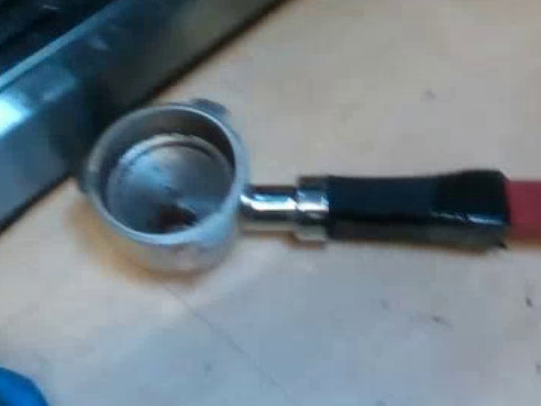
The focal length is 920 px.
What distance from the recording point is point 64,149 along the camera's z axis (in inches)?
14.02

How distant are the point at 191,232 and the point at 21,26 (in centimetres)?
10.1

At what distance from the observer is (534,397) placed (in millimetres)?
341

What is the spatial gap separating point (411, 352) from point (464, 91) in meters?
0.127

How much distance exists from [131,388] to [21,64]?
12.5 cm

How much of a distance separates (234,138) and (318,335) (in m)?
0.082

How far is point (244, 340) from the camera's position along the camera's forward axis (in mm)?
347

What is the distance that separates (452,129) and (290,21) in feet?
0.297

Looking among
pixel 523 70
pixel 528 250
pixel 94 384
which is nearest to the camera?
pixel 94 384

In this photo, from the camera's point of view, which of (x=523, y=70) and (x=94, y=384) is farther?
(x=523, y=70)

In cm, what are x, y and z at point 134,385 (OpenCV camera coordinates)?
(-5.0, 6.7, 33.6)

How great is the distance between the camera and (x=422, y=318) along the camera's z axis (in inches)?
13.94

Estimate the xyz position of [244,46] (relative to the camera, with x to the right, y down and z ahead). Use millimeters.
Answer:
(-12, -71, 415)

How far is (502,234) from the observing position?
0.356 m

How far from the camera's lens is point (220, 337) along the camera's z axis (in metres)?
0.347

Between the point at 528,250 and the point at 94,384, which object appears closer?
the point at 94,384

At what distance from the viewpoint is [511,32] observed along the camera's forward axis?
1.399 ft

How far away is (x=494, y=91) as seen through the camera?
409 millimetres

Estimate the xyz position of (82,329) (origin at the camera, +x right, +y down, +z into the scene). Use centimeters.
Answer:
(-7.0, 4.7, 34.6)

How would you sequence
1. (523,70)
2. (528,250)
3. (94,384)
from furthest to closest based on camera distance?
1. (523,70)
2. (528,250)
3. (94,384)

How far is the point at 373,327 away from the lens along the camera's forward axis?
351 mm

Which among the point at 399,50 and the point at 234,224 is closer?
the point at 234,224

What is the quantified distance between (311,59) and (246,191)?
8.8cm
